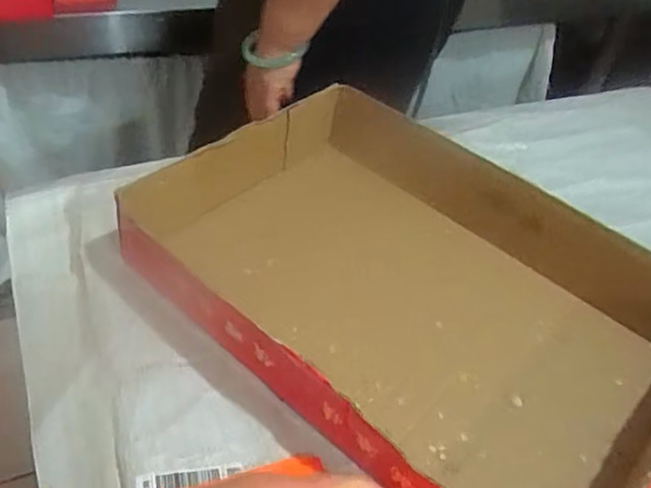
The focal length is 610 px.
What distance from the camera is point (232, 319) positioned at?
507 mm

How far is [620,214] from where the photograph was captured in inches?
31.14

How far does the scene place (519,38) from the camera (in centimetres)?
138.4

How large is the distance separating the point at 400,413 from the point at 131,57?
0.80m

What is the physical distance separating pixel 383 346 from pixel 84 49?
0.74m

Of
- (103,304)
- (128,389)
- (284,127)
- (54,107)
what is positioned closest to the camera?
(128,389)

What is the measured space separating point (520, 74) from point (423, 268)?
0.99 metres

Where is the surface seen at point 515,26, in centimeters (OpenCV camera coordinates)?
(41.1, -46.9, 135.6)

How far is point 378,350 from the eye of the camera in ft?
1.88

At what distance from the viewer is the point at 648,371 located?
0.59m

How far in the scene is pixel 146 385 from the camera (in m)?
0.51

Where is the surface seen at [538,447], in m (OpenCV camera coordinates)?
(0.176, 0.169, 0.512)

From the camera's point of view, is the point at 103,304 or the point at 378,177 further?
the point at 378,177

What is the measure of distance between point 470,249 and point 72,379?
42.4 centimetres

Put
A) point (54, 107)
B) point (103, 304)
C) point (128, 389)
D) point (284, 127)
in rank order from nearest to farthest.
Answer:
1. point (128, 389)
2. point (103, 304)
3. point (284, 127)
4. point (54, 107)

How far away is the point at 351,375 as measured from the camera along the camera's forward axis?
0.55 m

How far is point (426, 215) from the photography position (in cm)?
71.8

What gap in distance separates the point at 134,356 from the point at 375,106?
399 millimetres

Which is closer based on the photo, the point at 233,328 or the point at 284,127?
the point at 233,328

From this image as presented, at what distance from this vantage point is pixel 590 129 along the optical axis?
0.90 metres

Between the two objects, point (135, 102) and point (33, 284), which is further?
point (135, 102)

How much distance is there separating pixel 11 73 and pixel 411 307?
0.78 meters

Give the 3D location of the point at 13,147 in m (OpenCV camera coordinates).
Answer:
(-0.552, -0.169, 1.071)
